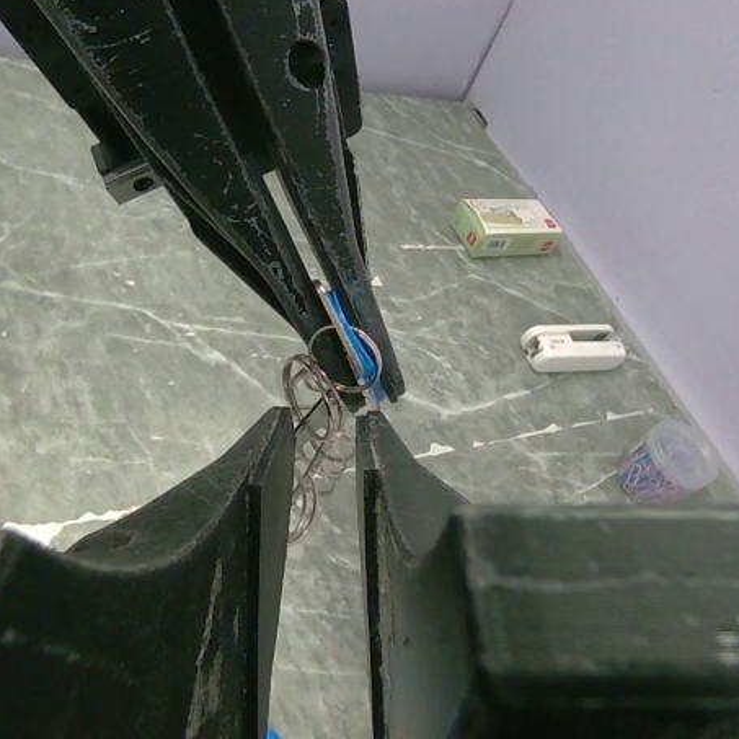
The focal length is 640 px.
To centre the green-white box at (491, 225) in a zoomed-in view, which direction should the view window pan, right or left? -> Right.
If the green-white box at (491, 225) were slid sideways to the farther side edge of the photo, which edge would it reach, left or right? -> Left.
To put the white clip dead centre, is aiming the camera a bit more to the left the correct fix? -> No.
